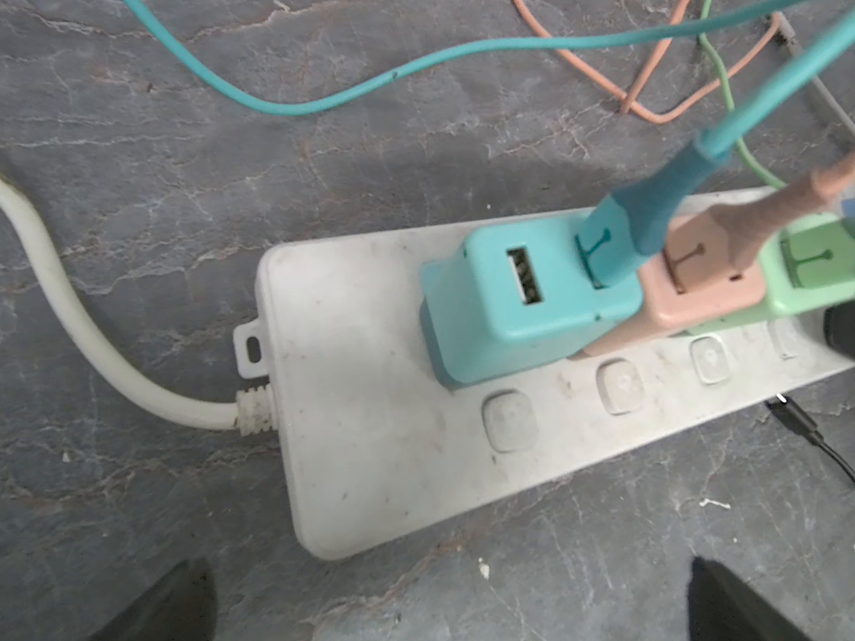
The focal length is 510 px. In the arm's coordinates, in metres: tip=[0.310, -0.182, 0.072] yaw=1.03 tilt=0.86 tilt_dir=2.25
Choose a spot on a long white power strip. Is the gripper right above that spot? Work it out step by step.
Long white power strip: at (403, 452)
Where the gripper would land: (395, 548)
Offset right in the picture ≈ 0.002 m
Offset up in the picture ≈ 0.022 m
Picture right, in the arm's axes = (cos(yaw), sin(yaw)) = (cos(1.03), sin(1.03)) = (0.515, 0.857)
Picture up, in the arm's axes = (-sin(yaw), cos(yaw)) = (-0.857, 0.515)
Move = offset right × picture right + offset up × picture up = 0.002 × (0.515, 0.857) + 0.022 × (-0.857, 0.515) = (-0.018, 0.013) m
New position = tip + move = (0.310, -0.182) + (-0.018, 0.013) = (0.292, -0.169) m
Distance to move = √((-0.018)² + 0.013²) = 0.022 m
Lined up (within 0.02 m)? 0.022 ≥ 0.02, so no
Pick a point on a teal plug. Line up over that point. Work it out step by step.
Teal plug: at (514, 306)
Where the gripper would land: (395, 548)
Offset right in the picture ≈ 0.011 m
Offset up in the picture ≈ 0.048 m
Picture right, in the arm's axes = (cos(yaw), sin(yaw)) = (cos(1.03), sin(1.03)) = (0.515, 0.857)
Picture up, in the arm's axes = (-sin(yaw), cos(yaw)) = (-0.857, 0.515)
Move = offset right × picture right + offset up × picture up = 0.011 × (0.515, 0.857) + 0.048 × (-0.857, 0.515) = (-0.035, 0.034) m
New position = tip + move = (0.310, -0.182) + (-0.035, 0.034) = (0.275, -0.148) m
Distance to move = √((-0.035)² + 0.034²) = 0.049 m
Already lined up (within 0.02 m)? 0.049 ≥ 0.02, so no
